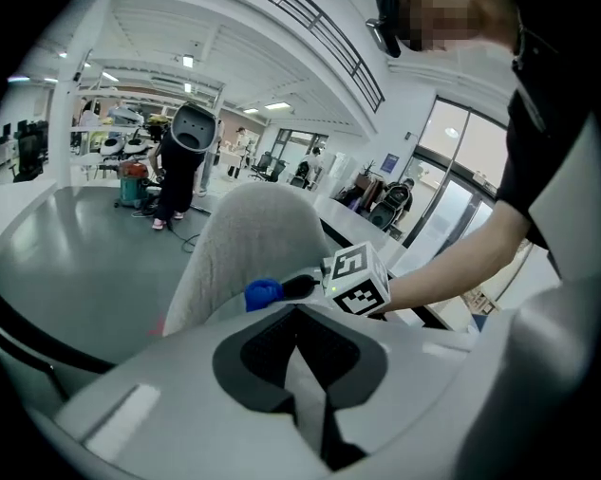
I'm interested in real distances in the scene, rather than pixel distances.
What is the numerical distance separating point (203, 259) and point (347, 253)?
224mm

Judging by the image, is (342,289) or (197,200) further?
(197,200)

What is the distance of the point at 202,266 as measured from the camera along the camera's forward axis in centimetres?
19.8

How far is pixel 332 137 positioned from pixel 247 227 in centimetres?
477.6

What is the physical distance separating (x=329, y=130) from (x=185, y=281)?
16.777ft

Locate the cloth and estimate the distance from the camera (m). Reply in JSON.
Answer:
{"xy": [264, 293], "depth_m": 0.225}

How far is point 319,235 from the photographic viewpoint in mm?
403

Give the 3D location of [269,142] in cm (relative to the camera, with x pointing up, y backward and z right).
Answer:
(422.3, -544.6, -134.5)

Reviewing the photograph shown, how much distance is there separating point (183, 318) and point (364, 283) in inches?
9.41

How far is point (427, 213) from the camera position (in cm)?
256.3

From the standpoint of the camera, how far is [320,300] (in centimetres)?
20.2

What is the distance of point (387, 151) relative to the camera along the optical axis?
9.135 feet

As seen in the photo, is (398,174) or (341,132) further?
(341,132)

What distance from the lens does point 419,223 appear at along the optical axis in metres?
2.70

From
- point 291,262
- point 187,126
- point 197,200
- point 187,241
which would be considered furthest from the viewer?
point 197,200

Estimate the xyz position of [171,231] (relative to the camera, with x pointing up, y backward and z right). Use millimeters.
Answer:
(71, -1010, -1136)

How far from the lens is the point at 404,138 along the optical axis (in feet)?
8.11

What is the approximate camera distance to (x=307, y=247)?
0.40m
